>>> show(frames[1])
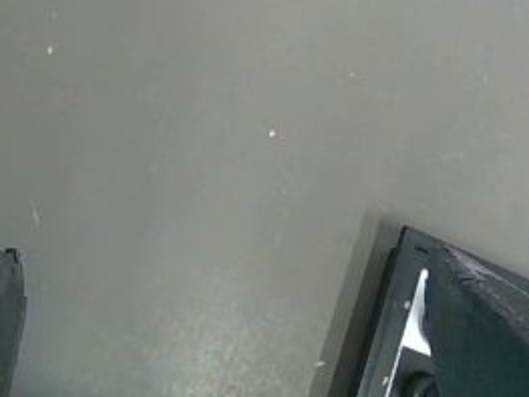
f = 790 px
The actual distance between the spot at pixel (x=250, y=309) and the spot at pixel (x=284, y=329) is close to 1.9cm.
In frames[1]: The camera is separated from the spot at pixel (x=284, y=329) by 35.6cm.
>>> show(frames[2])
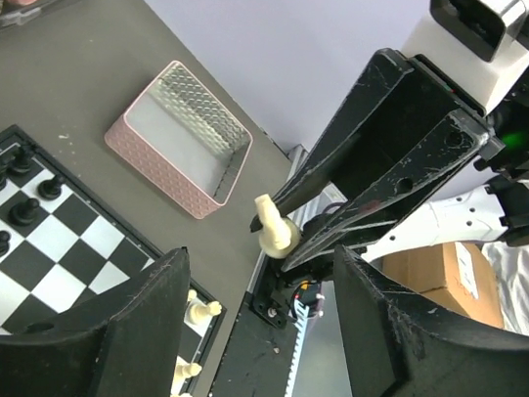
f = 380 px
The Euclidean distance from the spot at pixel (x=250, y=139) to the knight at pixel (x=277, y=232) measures 43.7cm.
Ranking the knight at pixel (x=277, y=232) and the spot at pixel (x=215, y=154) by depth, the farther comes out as the spot at pixel (x=215, y=154).
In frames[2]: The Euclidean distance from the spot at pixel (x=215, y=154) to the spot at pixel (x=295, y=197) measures 40.5cm.
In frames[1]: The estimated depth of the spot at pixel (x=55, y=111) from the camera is 31.7cm.
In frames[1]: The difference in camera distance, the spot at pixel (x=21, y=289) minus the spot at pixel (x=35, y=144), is -16.6cm.
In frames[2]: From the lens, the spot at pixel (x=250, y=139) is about 62.3cm away.
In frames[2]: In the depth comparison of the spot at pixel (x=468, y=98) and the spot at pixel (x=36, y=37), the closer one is the spot at pixel (x=468, y=98).
